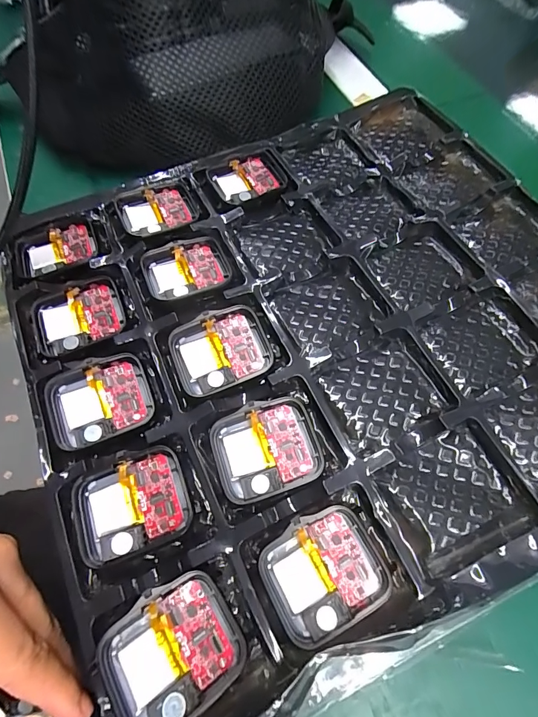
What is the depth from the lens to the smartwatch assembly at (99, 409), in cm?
16.5
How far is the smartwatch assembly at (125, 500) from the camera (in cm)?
14.5
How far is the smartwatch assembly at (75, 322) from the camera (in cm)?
18.3
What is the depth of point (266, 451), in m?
0.150
